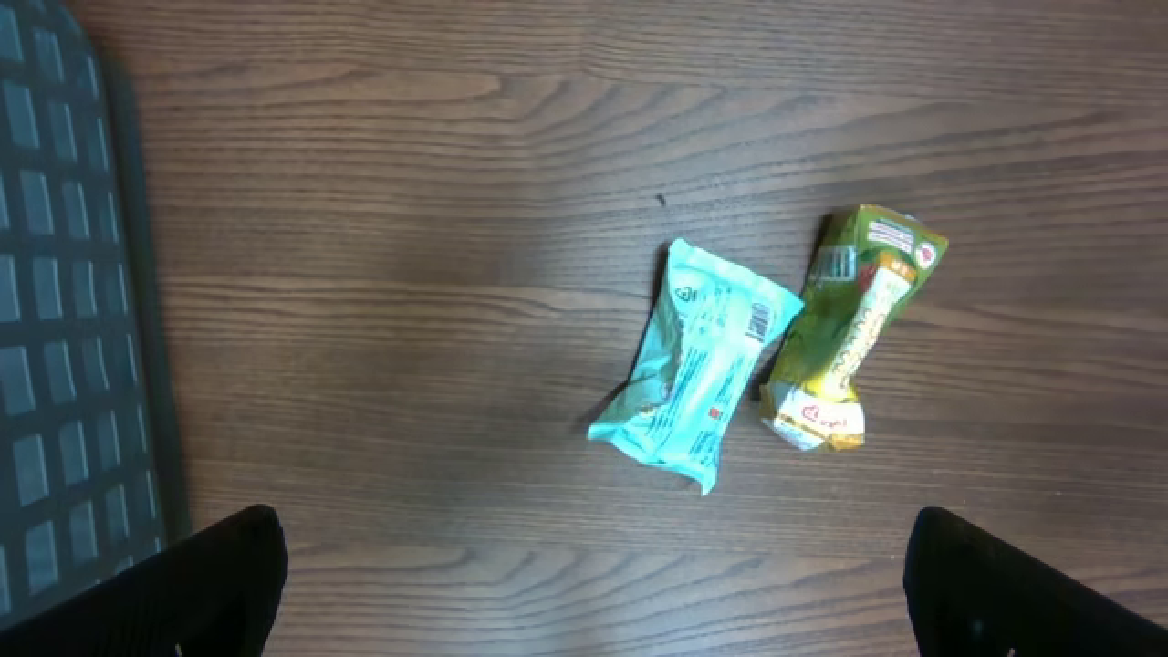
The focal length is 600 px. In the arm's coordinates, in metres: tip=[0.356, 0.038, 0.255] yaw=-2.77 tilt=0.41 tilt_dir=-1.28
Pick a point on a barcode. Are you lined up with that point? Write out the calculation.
Barcode: pixel (760, 311)
Going straight down, the gripper lands at: (570, 364)
Offset right in the image: about 0.105 m
Offset up in the image: about 0.033 m
Image right, in the arm's axes = (cos(yaw), sin(yaw)) = (cos(-2.77), sin(-2.77)) = (-0.932, -0.363)
Image up, in the arm's axes = (-sin(yaw), cos(yaw)) = (0.363, -0.932)
Move = offset right * image right + offset up * image up = 0.105 * (-0.932, -0.363) + 0.033 * (0.363, -0.932) = (-0.086, -0.069) m
Target = tip + move = (0.356, 0.038) + (-0.086, -0.069) = (0.270, -0.031) m
Distance to move = sqrt((-0.086)^2 + (-0.069)^2) = 0.110 m
Lined up (within 0.02 m)? 0.110 >= 0.02, so no
